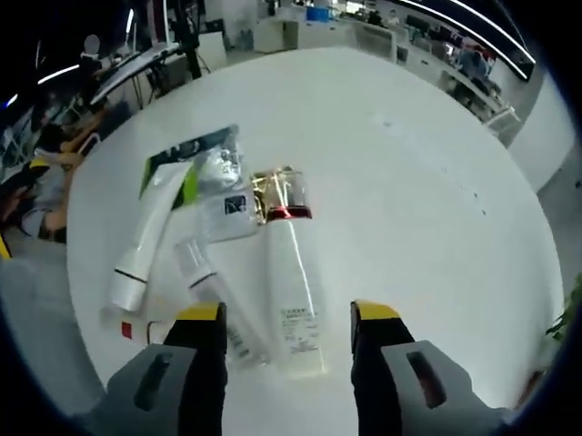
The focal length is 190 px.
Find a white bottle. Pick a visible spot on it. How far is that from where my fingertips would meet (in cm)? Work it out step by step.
Where the fingertips would meet: at (303, 298), depth: about 12.8 cm
White bottle: at (296, 290), depth: about 12.2 cm
Ahead = object depth - fingertip depth = 12.2 - 12.8 = -0.6 cm
Right of the fingertips: about -0.6 cm
Down from the fingertips: about -0.8 cm
Straight-line distance = sqrt(ahead^2 + right^2 + down^2) = sqrt((-0.6)^2 + (-0.6)^2 + (-0.8)^2) = 1.2 cm
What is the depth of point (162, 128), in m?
0.28
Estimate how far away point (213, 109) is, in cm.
29.6
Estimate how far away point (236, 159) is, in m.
0.22
